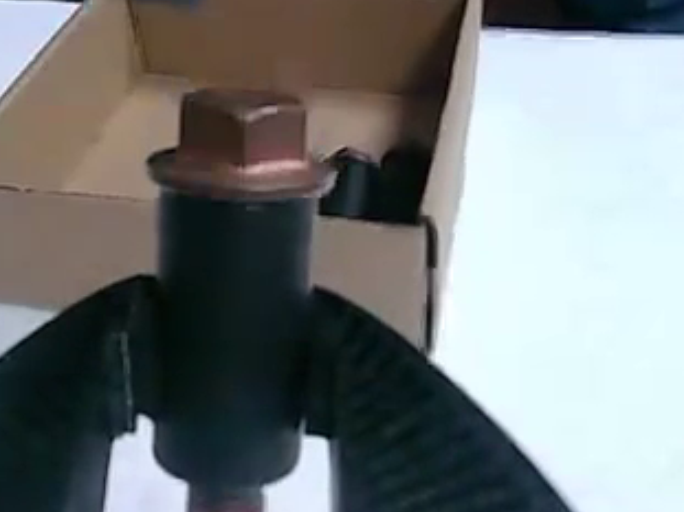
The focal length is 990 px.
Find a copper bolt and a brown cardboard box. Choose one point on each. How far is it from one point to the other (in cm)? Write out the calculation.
Copper bolt: pixel (238, 150), depth: about 11.6 cm
Brown cardboard box: pixel (82, 113), depth: about 38.6 cm
Difference in the image plane: about 7.1 cm
Depth difference = 38.6 - 11.6 = 27.0 cm
Distance = sqrt(difference in the image plane^2 + depth difference^2) = sqrt(7.1^2 + 27.0^2) = 27.9 cm
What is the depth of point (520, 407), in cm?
27.2
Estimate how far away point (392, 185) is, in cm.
33.2
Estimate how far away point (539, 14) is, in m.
1.345
